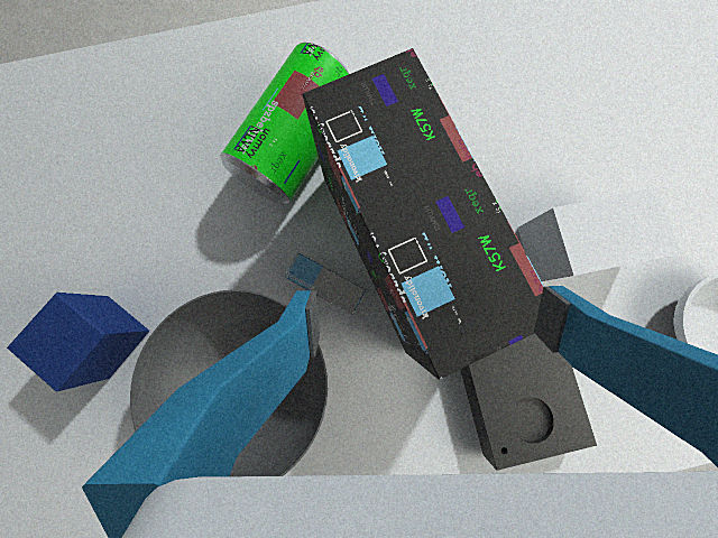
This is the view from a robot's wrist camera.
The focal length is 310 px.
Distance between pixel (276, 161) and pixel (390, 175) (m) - 0.109 meters
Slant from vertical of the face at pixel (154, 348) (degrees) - 21°
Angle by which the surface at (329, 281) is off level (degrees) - 0°
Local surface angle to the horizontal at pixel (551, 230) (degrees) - 90°
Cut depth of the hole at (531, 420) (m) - 0.005 meters
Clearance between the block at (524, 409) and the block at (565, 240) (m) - 0.031 meters
